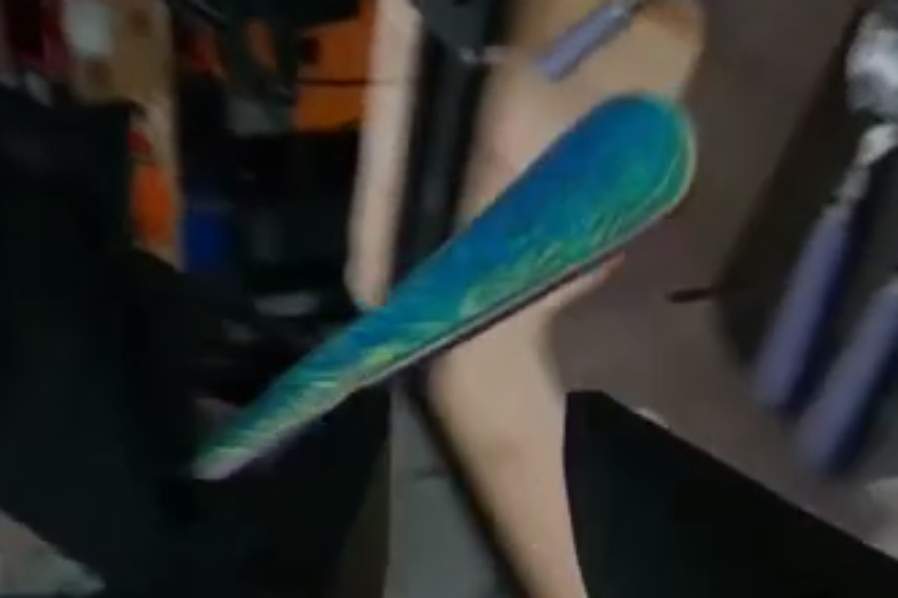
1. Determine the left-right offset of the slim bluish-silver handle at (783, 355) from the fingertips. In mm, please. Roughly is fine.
right 132mm
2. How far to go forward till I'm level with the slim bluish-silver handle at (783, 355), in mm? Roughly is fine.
roughly 211mm
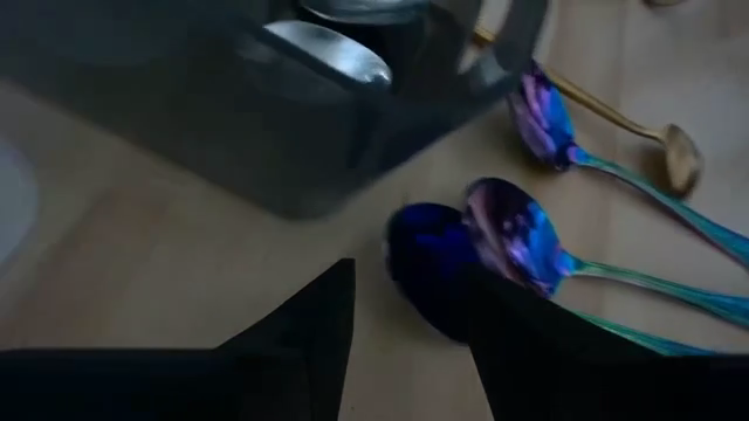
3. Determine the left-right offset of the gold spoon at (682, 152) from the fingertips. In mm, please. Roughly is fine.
right 143mm
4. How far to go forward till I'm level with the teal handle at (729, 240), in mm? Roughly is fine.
roughly 85mm
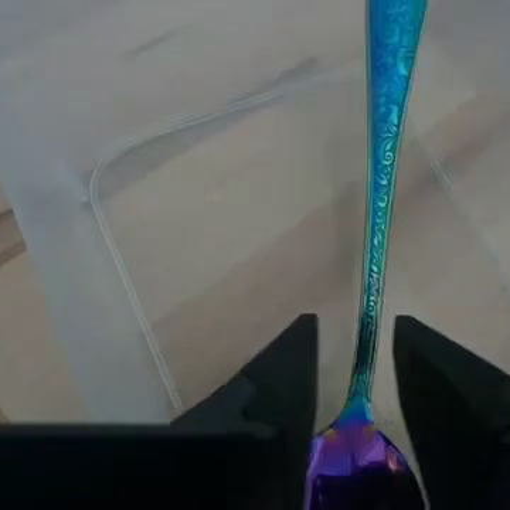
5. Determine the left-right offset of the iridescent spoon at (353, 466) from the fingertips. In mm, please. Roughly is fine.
left 3mm
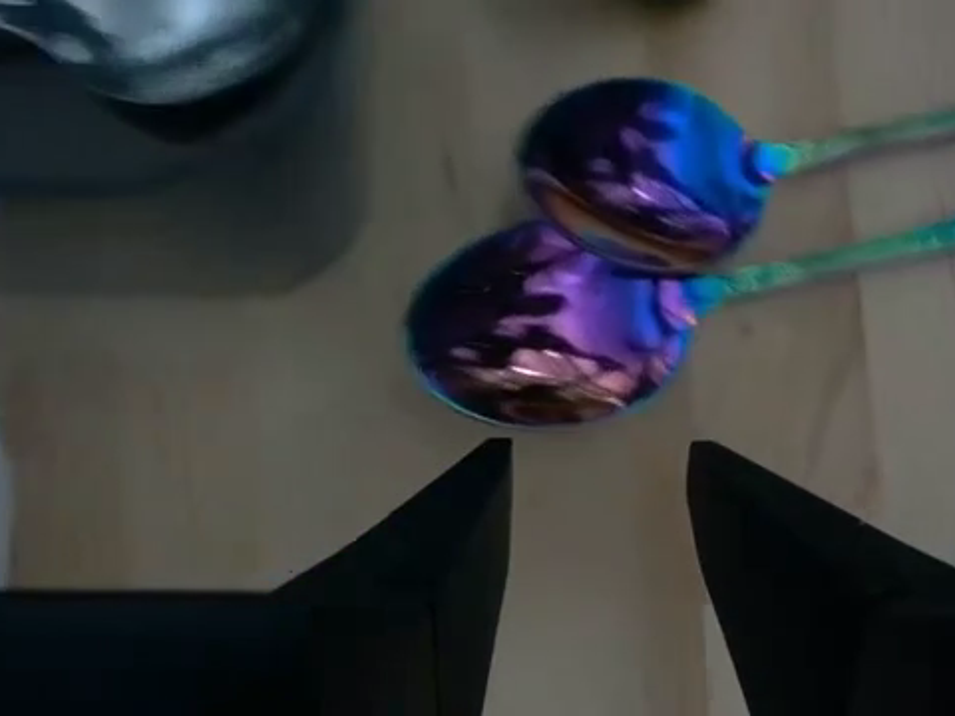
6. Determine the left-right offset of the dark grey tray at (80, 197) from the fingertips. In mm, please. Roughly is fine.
left 100mm
